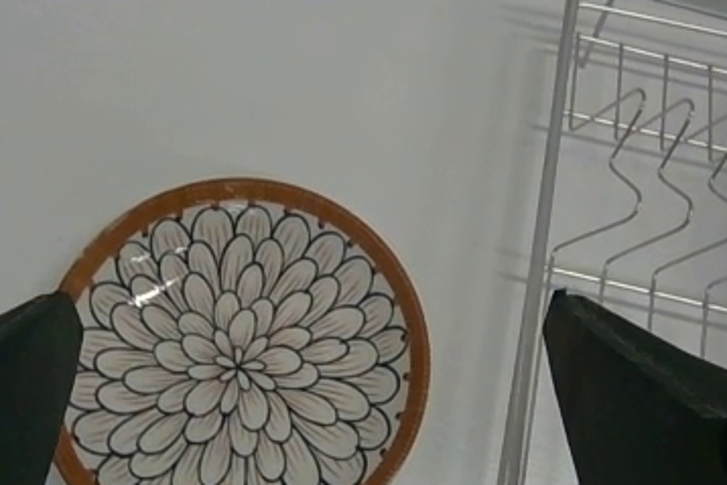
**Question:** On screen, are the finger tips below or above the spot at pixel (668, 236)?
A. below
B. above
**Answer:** A

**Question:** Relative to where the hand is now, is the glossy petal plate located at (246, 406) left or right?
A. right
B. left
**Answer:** B

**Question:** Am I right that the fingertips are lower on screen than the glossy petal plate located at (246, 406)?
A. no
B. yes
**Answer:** A

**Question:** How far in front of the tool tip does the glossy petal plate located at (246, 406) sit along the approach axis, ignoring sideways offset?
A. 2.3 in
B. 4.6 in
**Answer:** B

